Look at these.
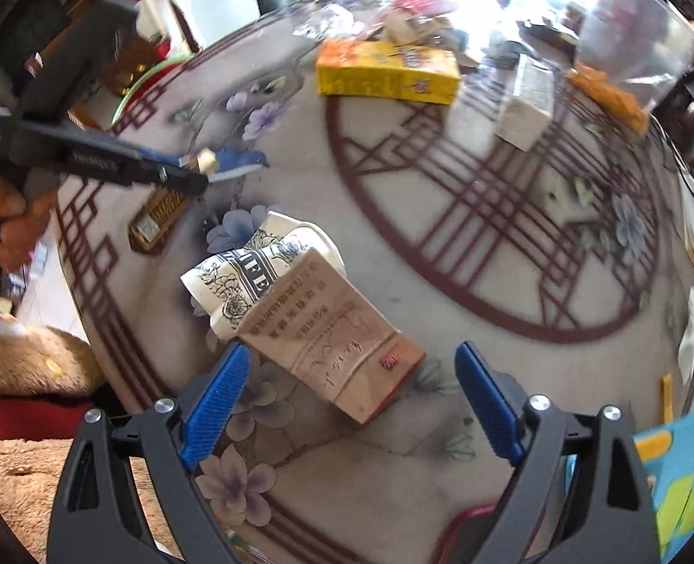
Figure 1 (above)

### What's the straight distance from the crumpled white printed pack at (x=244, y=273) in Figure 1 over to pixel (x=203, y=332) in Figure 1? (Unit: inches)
3.0 in

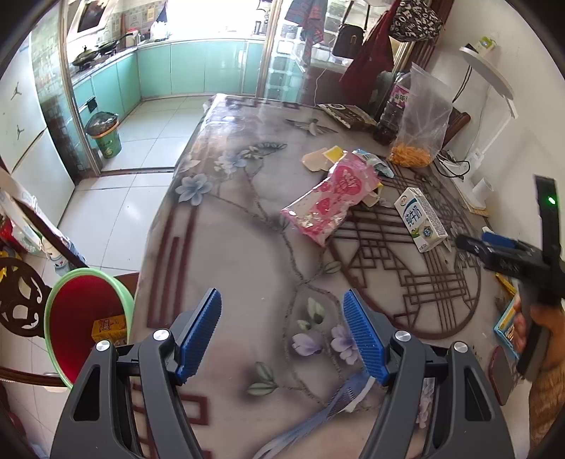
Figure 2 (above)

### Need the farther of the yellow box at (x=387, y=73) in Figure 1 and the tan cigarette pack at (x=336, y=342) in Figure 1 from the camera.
the yellow box

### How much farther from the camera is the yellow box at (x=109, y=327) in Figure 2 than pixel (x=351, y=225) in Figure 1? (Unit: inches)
5.6 in

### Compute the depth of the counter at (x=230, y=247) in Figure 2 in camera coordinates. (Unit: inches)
10.8 in

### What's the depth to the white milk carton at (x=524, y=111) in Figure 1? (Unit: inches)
6.8 in

